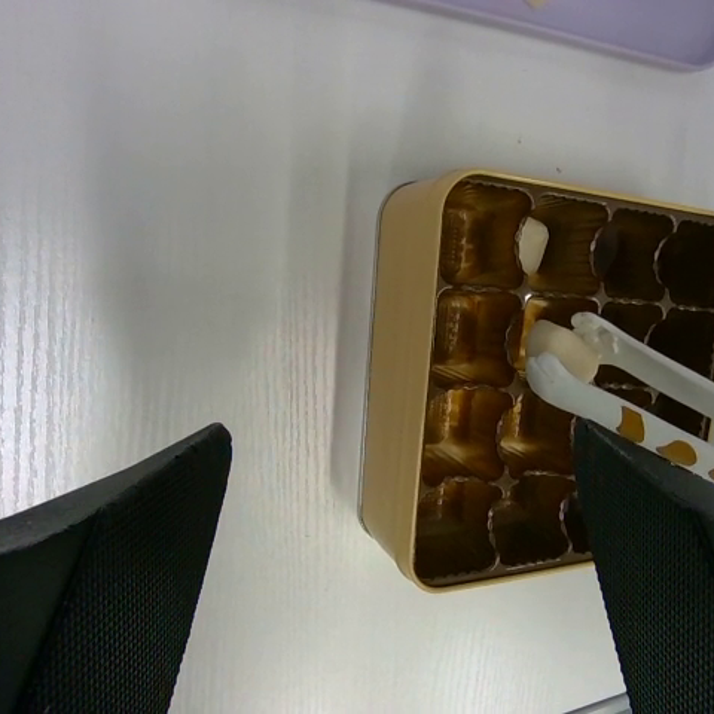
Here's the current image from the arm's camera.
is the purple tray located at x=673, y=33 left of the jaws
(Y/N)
N
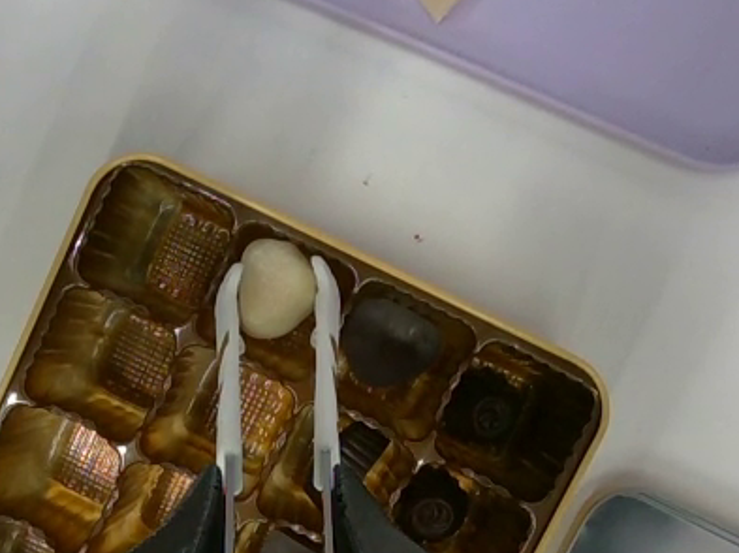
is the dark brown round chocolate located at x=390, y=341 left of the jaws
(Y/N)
N
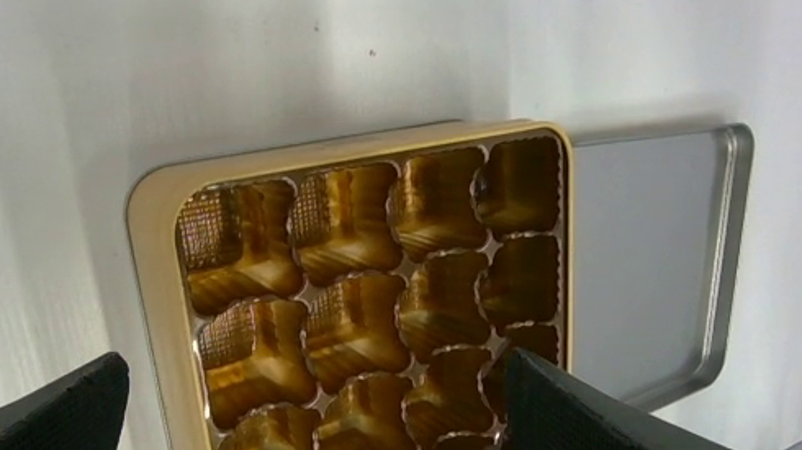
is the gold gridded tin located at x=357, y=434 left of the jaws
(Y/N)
N
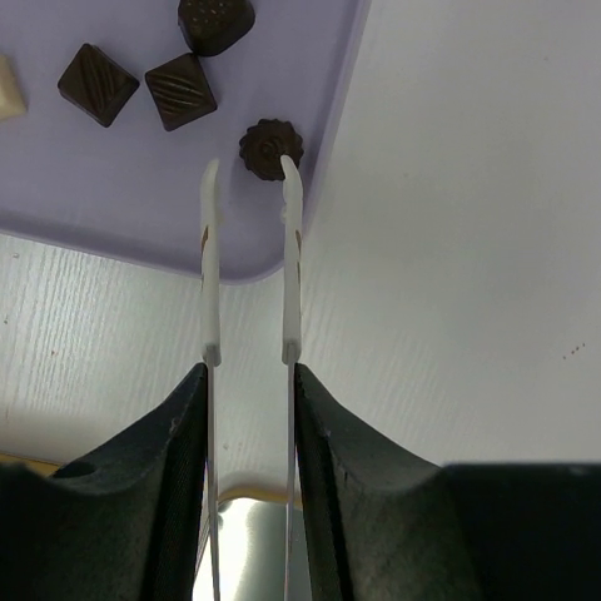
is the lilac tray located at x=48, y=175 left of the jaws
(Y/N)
Y
